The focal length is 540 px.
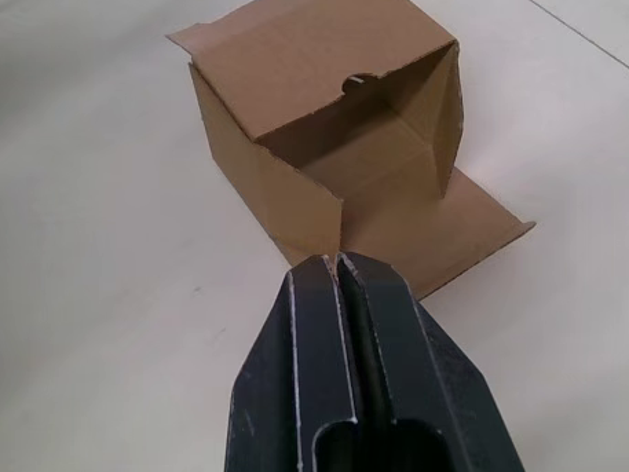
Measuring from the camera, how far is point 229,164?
26.6 cm

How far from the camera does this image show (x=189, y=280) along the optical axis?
0.26 metres

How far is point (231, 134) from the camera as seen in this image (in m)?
0.23

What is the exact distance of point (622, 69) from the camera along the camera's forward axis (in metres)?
0.31

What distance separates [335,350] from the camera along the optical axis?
0.219 feet

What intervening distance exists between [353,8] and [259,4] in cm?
4.6

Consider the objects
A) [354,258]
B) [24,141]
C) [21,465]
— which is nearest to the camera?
[354,258]

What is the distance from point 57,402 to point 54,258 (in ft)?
0.25

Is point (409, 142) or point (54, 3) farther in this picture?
point (54, 3)

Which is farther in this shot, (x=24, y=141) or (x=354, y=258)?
(x=24, y=141)

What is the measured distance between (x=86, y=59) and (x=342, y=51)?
206 mm

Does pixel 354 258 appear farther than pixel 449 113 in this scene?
No

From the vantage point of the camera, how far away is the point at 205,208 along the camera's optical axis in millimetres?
278

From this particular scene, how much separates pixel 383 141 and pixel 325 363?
0.24 m

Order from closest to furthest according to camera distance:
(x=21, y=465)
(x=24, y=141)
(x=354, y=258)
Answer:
(x=354, y=258) < (x=21, y=465) < (x=24, y=141)

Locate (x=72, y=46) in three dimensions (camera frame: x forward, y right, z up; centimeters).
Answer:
(36.2, -16.3, 12.8)

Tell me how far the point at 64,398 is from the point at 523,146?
25.2 cm

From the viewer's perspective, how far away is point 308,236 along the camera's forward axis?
237mm

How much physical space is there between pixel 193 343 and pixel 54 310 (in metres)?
0.07

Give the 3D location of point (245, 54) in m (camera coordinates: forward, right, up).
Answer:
(0.237, -0.030, 0.079)

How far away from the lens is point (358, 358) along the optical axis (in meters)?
0.07

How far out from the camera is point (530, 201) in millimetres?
264

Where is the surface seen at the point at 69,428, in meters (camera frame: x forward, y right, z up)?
(0.222, -0.103, -0.081)
